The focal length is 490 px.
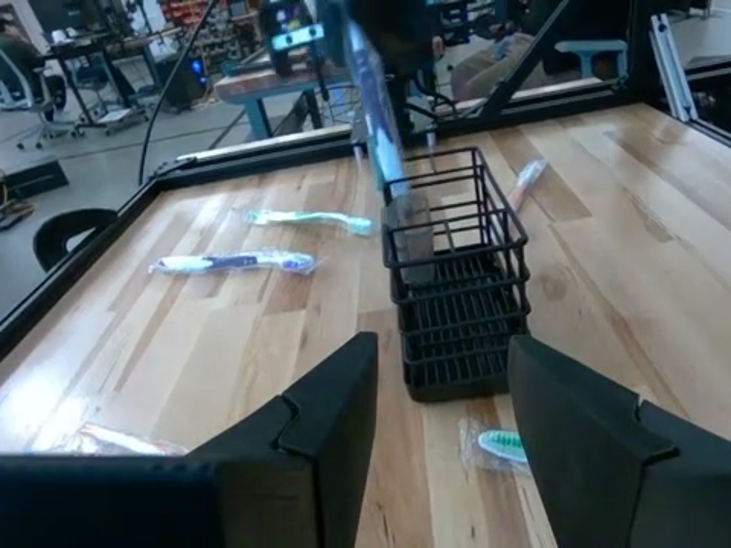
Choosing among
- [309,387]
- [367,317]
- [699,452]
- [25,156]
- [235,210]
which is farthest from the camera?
[25,156]

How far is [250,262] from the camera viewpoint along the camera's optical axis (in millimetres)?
499

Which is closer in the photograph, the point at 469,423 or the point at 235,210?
the point at 469,423

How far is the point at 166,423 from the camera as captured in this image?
335 millimetres

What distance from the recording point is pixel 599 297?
1.133 feet

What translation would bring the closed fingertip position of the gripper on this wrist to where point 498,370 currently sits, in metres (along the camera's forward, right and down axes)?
(0.192, 0.065, 0.040)

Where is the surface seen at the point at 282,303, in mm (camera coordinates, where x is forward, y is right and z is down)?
(431, -70, 26)

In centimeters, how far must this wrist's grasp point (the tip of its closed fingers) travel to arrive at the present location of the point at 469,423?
18.6

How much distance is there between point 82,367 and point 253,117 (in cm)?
152.1

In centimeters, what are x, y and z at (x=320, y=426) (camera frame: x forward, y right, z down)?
(6.6, -0.6, 2.0)

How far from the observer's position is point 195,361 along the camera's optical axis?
15.24 inches

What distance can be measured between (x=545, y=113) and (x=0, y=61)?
5.092m

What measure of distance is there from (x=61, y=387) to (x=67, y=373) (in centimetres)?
1.7

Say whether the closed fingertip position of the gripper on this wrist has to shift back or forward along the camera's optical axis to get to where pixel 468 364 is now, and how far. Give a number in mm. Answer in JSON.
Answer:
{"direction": "forward", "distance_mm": 199}

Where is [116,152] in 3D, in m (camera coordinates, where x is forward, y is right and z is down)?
(4.593, -2.230, -1.090)

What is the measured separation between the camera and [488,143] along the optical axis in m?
0.670

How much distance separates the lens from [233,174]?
2.508ft

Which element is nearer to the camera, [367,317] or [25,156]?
[367,317]

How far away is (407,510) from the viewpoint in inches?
9.52

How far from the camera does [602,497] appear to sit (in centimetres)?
6.5

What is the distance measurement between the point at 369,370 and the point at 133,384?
1.134 ft

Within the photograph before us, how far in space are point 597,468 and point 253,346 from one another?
1.130 ft

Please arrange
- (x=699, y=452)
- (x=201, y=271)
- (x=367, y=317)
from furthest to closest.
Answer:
(x=201, y=271)
(x=367, y=317)
(x=699, y=452)

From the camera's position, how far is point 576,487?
0.072 m

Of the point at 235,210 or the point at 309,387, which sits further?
the point at 235,210

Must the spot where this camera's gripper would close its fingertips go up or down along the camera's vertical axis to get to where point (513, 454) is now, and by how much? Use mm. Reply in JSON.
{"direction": "down", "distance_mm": 72}

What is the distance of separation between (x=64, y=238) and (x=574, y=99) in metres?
0.705
